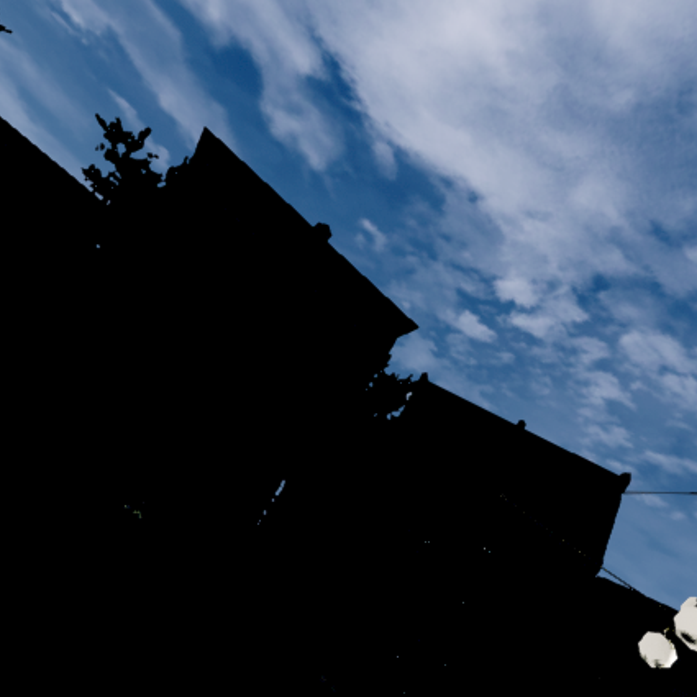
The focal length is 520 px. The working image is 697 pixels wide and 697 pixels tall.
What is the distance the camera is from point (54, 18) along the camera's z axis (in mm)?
82309

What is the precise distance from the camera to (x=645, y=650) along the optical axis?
3851 mm

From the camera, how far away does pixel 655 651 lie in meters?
3.80

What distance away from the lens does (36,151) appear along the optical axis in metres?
17.5
